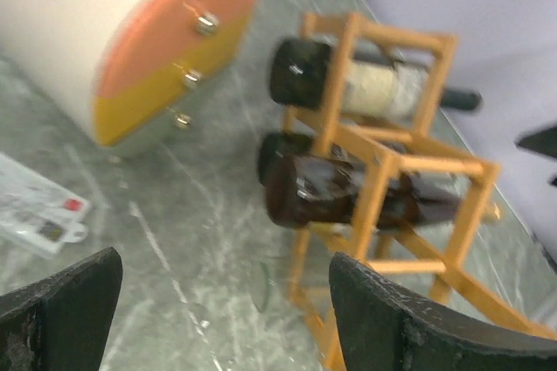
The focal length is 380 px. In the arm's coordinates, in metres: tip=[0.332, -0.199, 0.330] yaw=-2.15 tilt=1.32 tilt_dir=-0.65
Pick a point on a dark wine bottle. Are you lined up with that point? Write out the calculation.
Dark wine bottle: at (313, 184)
Going straight down, the gripper lands at: (152, 335)
Error right in the image ≈ 0.113 m
Error up in the image ≈ 0.117 m
Image right, in the arm's axes = (cos(yaw), sin(yaw)) = (cos(-2.15), sin(-2.15)) = (-0.547, -0.837)
Image up, in the arm's axes = (-sin(yaw), cos(yaw)) = (0.837, -0.547)
Move = error right × image right + error up × image up = 0.113 × (-0.547, -0.837) + 0.117 × (0.837, -0.547) = (0.036, -0.159) m
New position = tip + move = (0.332, -0.199) + (0.036, -0.159) = (0.368, -0.358) m
Length of the move = √(0.036² + (-0.159)²) = 0.163 m
Lined up (within 0.02 m)? 0.163 ≥ 0.02, so no
